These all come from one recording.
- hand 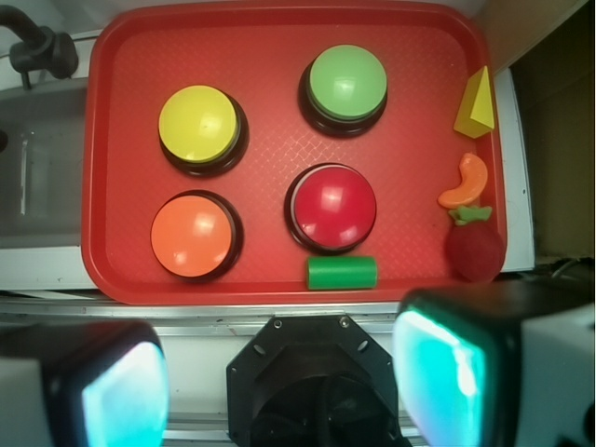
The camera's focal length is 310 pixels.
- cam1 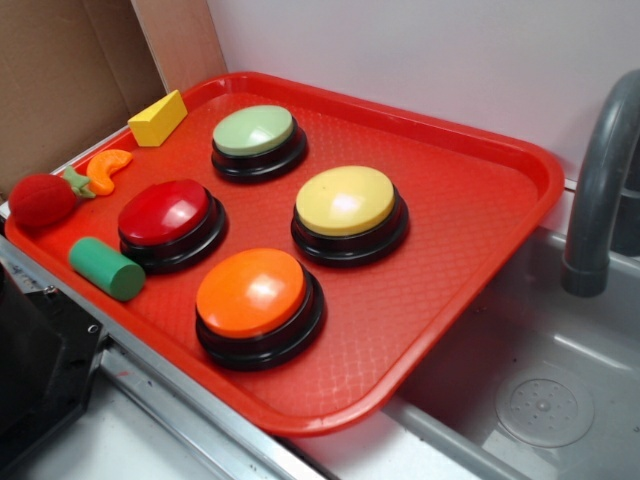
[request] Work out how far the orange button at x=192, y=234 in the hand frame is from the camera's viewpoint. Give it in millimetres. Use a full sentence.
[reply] The z-distance from the camera to the orange button at x=192, y=234 in the hand frame is 261mm.
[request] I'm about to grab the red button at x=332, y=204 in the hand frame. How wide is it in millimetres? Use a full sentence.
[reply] The red button at x=332, y=204 in the hand frame is roughly 75mm across.
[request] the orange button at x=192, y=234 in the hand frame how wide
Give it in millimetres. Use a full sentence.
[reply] For the orange button at x=192, y=234 in the hand frame, the width is 69mm.
